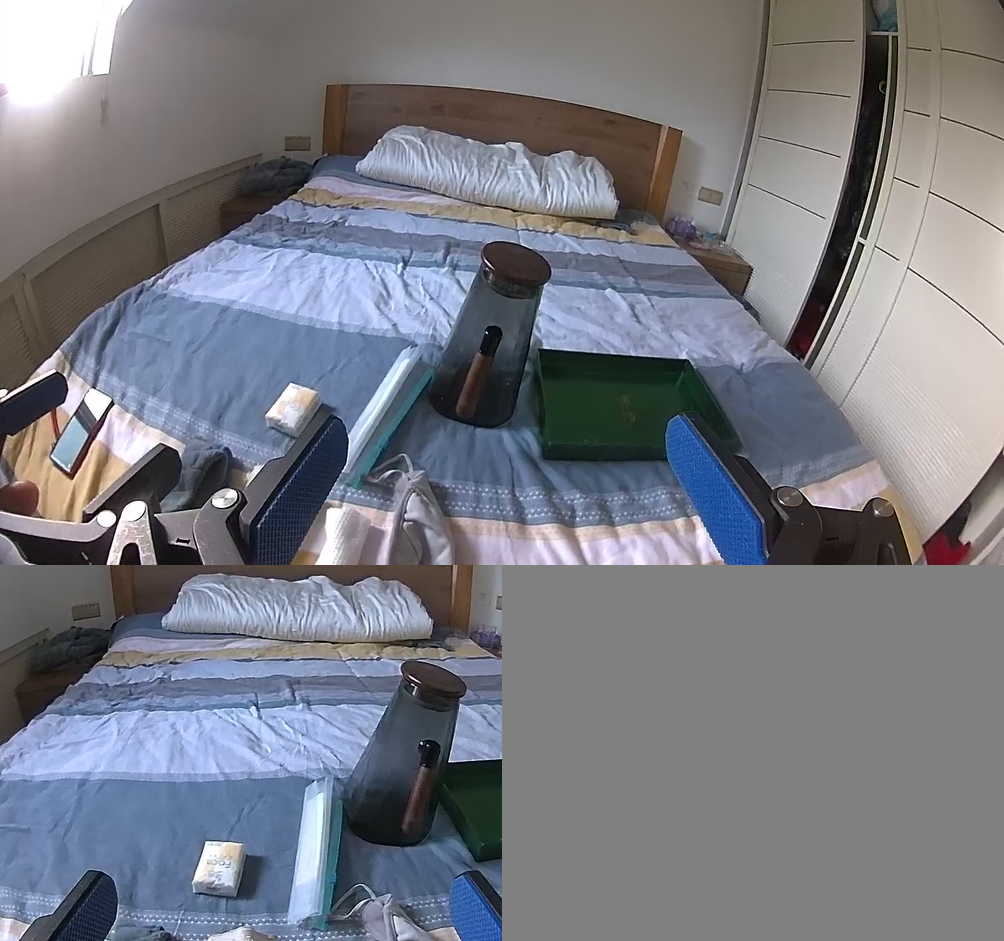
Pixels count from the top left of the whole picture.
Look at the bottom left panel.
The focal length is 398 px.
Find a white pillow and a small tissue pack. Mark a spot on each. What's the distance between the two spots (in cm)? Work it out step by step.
White pillow: at (296, 616), depth ≈ 141.5 cm
Small tissue pack: at (218, 866), depth ≈ 44.7 cm
Difference in the image plane ≈ 68.1 cm
Depth difference = 141.5 - 44.7 = 96.8 cm
Straight-line distance = √(difference in the image plane² + depth difference²) = √(68.1² + 96.8²) = 118.4 cm
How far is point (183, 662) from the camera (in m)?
1.313
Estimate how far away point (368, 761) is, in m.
0.527
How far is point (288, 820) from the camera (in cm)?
55.9
